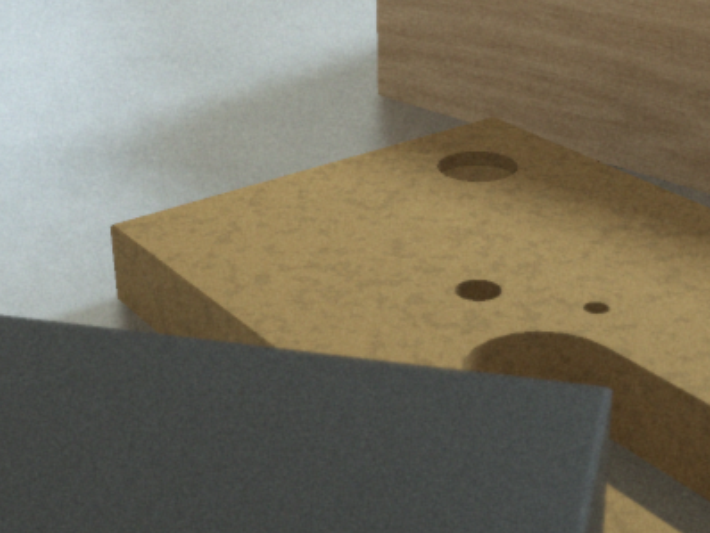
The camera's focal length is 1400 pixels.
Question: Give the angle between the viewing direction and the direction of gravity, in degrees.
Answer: 63

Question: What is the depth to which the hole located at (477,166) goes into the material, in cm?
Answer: 0.4

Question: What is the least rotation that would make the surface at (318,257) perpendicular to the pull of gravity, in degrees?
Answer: 0

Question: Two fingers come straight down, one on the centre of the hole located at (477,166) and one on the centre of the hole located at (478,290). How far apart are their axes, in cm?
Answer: 6.2

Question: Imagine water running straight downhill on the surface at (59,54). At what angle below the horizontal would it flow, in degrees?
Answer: 0

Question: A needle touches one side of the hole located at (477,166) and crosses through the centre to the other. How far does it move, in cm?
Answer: 1.9

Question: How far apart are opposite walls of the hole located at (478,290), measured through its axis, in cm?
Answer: 0.9

